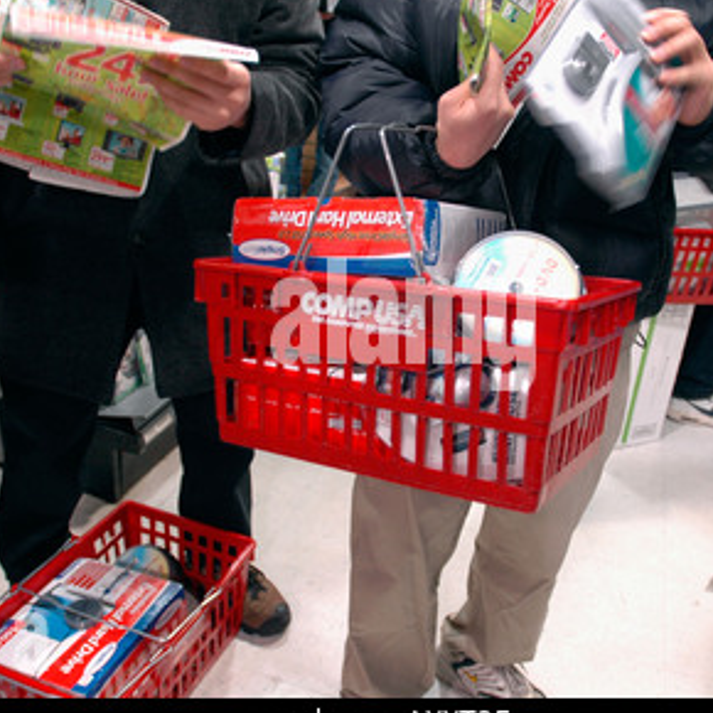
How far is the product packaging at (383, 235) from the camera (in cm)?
81.8
